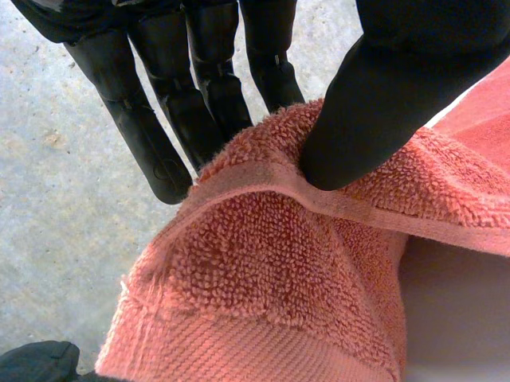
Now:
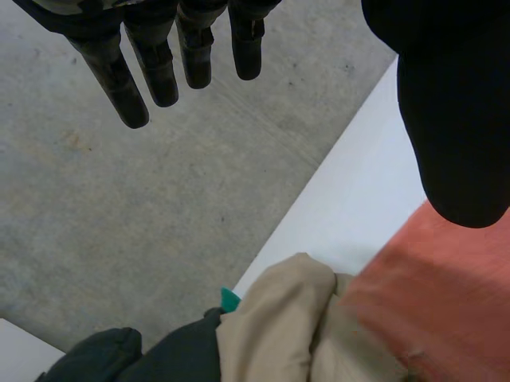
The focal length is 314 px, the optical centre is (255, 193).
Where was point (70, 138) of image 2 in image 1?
[50, 137]
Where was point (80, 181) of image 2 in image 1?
[50, 182]
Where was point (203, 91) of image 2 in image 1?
hidden
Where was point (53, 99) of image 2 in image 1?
[42, 97]
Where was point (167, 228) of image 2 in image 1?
[130, 243]
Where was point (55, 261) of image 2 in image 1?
[3, 258]
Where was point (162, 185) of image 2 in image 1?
[133, 200]
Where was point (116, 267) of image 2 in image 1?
[68, 274]
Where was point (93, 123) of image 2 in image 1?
[78, 128]
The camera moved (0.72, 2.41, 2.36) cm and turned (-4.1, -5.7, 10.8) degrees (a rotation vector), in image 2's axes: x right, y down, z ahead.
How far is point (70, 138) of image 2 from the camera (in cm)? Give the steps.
Match in image 1: (50, 137)
Lens distortion: small
With the camera's turn undone = (50, 137) rotated by (4.1, 5.7, -10.8) degrees = (82, 153)
Disparity in y = 153 - 138 = 15 px
Pixels from centre = 153 - 193 = -40 px
Depth = (focal length · move down - pixels from centre · move ahead) / disparity = (314 · 2.41 - (-40) · 2.36) / 15 = (756.74 - (-94.4)) / 15 = 851.14 / 15 = 56.7 cm
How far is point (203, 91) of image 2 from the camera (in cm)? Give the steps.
Match in image 1: hidden, so can't triangulate
Depth ≈ 61.1 cm
